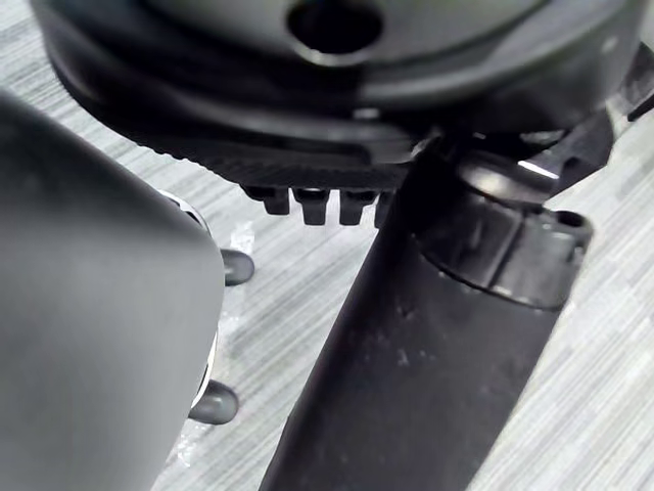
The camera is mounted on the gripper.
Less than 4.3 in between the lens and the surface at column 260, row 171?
yes
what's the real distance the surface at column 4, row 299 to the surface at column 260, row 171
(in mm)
100 mm
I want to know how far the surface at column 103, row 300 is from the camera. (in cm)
12.8 cm
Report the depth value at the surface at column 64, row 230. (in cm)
11.6 cm
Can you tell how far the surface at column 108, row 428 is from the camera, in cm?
13.0 cm
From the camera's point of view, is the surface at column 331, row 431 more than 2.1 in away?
yes
